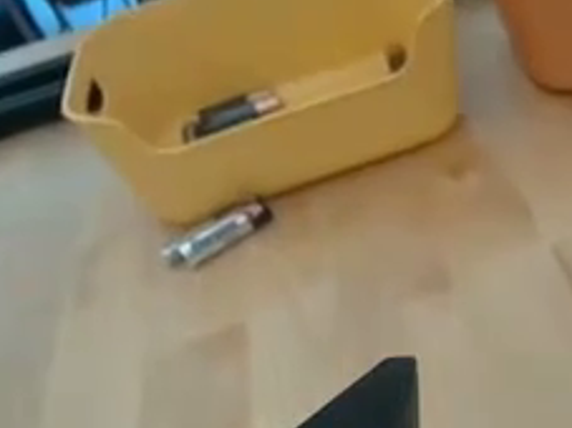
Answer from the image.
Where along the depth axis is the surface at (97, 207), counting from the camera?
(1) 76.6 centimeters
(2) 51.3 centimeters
(2)

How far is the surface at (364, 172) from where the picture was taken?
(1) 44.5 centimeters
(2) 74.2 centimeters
(1)

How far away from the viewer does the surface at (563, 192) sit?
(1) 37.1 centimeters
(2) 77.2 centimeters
(1)

